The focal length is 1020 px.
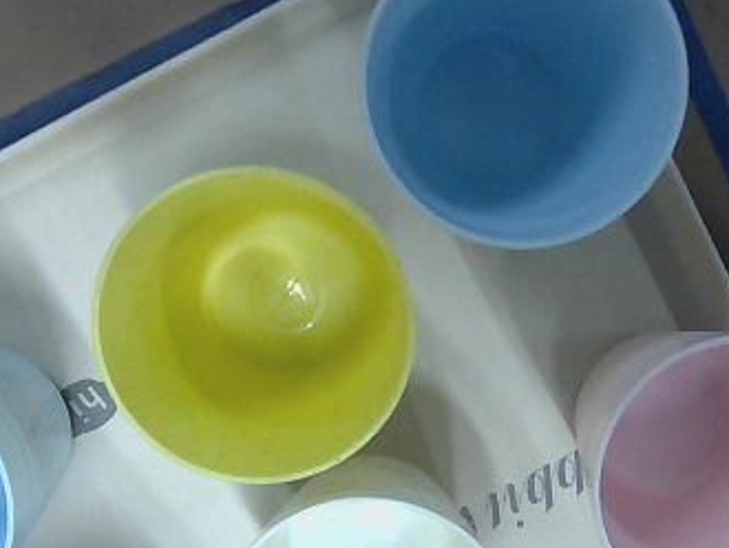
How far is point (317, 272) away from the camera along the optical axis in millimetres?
309

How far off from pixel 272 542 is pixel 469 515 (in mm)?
63

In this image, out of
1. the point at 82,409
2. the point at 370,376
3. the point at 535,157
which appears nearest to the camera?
the point at 370,376

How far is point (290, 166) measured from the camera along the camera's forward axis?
0.32 meters

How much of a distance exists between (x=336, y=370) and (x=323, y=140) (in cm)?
7.1

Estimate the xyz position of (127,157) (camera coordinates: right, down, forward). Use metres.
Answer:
(-0.071, -0.035, 0.317)

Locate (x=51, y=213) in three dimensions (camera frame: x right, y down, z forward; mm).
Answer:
(-94, -18, 319)

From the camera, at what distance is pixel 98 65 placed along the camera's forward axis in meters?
0.32

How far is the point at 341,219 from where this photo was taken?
25.4 centimetres

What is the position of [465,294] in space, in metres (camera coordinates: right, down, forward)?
(0.031, 0.007, 0.318)

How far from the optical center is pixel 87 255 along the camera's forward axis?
32.0 centimetres

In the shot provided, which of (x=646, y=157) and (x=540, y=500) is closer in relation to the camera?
(x=646, y=157)

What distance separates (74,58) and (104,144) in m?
0.03

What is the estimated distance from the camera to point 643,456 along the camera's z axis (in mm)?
309

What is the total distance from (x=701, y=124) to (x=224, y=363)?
16.4 centimetres

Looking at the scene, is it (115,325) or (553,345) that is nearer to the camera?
(115,325)

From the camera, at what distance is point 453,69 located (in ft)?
0.99

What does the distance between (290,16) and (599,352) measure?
139 mm

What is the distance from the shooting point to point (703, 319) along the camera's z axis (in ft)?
1.05

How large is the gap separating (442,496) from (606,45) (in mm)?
135

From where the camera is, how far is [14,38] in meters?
0.32

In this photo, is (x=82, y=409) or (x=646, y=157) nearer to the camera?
(x=646, y=157)

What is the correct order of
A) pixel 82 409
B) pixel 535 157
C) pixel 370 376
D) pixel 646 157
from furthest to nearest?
pixel 82 409, pixel 535 157, pixel 370 376, pixel 646 157
